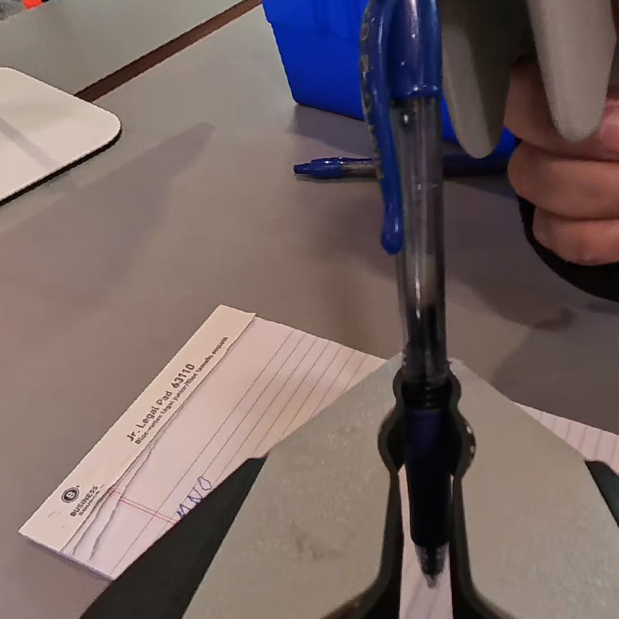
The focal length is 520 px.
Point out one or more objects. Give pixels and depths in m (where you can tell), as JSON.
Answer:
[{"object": "white lined notepad", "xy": [277, 380], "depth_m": 0.244}, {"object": "blue-and-clear pen", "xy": [416, 204]}, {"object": "blue bin", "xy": [305, 8], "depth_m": 0.362}]

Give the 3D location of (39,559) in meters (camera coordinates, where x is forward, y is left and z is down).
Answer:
(0.204, 0.095, 0.093)

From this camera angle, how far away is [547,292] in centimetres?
25.6

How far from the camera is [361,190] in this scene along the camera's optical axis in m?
0.339

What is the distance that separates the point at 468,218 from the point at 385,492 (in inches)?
9.86

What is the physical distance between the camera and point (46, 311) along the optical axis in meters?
0.302

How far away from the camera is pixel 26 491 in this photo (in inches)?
8.94

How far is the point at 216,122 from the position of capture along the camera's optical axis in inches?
16.42

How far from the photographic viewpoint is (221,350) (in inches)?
10.32

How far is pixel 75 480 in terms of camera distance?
0.226 meters

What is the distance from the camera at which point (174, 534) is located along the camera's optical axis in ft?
0.270

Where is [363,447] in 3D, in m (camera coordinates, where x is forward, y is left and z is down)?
(0.095, -0.011, 0.026)
